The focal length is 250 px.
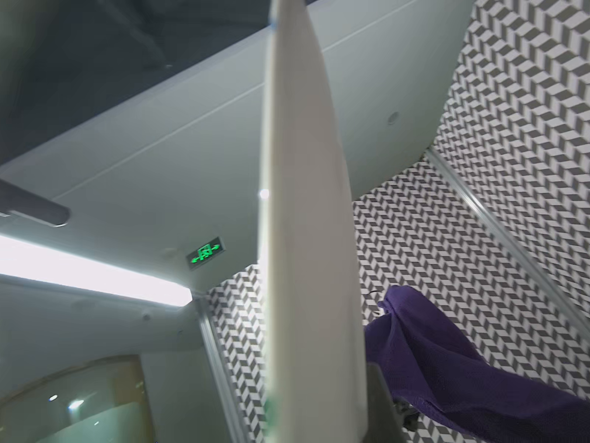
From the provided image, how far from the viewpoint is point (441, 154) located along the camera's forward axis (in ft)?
2.698

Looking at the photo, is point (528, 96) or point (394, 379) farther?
point (528, 96)

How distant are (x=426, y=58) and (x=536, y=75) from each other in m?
0.222

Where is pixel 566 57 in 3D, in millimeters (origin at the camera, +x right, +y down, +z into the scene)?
(456, -260, 360)

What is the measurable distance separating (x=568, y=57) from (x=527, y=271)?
1.758ft

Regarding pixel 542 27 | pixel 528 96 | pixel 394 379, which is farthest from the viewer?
pixel 528 96

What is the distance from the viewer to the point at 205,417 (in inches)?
83.09

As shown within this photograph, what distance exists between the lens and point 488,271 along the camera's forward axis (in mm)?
676

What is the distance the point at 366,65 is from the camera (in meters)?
0.519

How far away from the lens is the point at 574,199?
0.441 meters

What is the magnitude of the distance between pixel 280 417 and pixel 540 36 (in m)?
0.647

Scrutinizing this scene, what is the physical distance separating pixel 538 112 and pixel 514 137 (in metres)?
0.082

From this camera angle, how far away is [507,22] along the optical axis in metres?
0.431

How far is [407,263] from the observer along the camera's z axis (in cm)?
76.2

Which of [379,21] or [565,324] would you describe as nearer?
[379,21]

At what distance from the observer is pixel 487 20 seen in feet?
1.534

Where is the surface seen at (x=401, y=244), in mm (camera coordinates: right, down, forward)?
(363, 74, 788)
